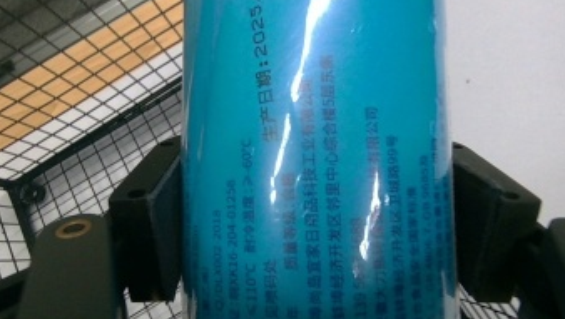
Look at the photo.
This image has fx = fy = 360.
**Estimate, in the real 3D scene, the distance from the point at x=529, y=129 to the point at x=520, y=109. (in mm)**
13 mm

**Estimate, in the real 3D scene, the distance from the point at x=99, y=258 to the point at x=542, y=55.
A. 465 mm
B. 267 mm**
B

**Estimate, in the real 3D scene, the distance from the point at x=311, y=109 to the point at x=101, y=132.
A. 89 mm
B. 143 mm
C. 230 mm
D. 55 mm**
C

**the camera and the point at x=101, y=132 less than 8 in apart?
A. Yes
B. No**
B

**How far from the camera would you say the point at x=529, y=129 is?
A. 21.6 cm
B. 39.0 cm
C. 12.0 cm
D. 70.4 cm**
A

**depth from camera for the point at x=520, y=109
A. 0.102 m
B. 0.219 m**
B

